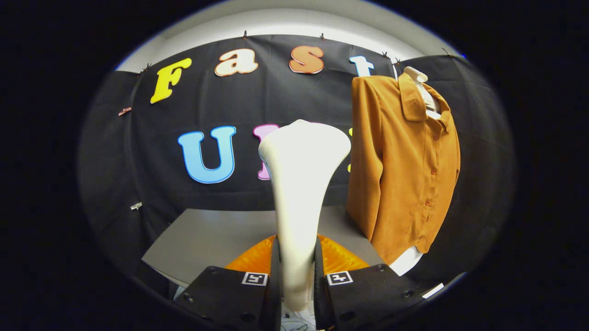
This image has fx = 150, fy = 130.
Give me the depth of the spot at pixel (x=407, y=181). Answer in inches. about 11.1in
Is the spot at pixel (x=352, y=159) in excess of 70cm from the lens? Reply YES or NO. NO
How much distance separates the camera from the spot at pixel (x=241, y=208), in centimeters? about 83.6cm
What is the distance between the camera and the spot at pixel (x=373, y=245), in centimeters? about 29.1cm
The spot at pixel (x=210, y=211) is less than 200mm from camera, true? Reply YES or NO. NO
